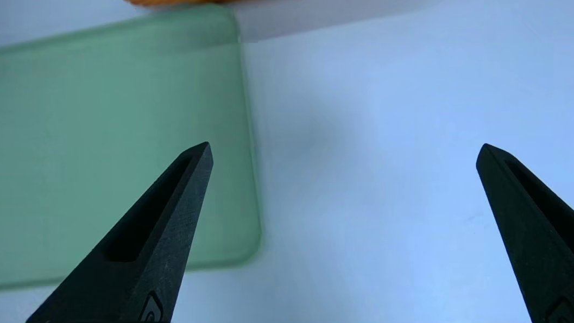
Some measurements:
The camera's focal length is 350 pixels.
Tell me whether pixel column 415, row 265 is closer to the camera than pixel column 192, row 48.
Yes
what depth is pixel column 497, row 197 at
0.103 m
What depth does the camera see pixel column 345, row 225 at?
0.338 m
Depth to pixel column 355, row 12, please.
0.354 m
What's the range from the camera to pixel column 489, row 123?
0.318 m
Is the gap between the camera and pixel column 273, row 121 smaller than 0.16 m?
No
